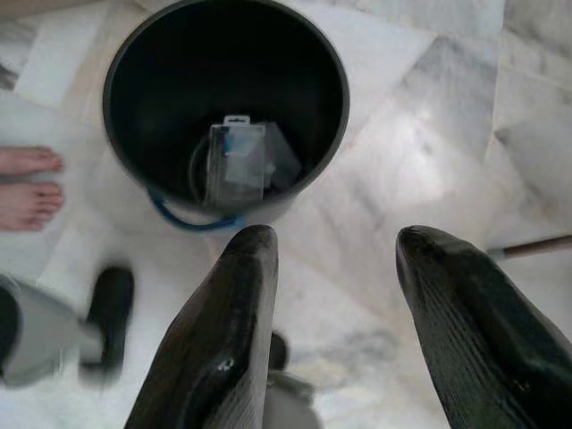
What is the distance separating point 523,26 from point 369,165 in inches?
19.18

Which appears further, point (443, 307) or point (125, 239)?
point (125, 239)

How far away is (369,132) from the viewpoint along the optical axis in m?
0.739

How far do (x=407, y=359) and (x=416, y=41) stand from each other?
648 millimetres

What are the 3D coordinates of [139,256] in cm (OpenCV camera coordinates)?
(-26.9, 8.5, 67.2)

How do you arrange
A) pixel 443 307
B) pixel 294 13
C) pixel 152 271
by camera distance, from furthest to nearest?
pixel 152 271
pixel 294 13
pixel 443 307

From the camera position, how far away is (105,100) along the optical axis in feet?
1.425

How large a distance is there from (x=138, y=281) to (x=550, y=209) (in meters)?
0.820

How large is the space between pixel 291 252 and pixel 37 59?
652 mm

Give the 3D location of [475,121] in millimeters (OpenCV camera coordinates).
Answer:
(396, -186, 759)

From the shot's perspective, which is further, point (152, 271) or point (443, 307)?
point (152, 271)

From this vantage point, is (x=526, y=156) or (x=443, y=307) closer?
(x=443, y=307)

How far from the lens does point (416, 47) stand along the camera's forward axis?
77.9 centimetres

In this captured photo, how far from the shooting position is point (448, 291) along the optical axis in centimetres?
6.9

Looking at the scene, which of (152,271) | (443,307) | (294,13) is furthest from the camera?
(152,271)

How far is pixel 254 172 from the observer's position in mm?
693

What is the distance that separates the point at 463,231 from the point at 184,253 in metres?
0.540

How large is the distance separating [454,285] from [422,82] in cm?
79.7

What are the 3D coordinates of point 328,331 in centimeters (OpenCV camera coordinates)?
(7.7, 21.8, 65.7)

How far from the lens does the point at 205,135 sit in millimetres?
706

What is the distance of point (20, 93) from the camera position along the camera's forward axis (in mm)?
733

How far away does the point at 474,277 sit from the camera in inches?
2.59

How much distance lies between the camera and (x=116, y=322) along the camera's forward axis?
0.607 metres
